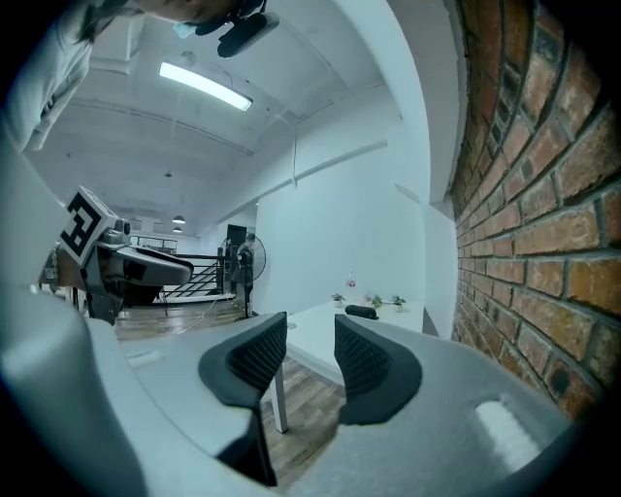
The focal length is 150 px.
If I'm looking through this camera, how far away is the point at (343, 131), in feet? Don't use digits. four feet
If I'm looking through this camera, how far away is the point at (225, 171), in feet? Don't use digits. eleven feet
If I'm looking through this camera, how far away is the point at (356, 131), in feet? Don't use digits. four feet
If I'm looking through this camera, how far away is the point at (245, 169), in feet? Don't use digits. nine feet
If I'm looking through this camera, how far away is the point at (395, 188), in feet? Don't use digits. four feet
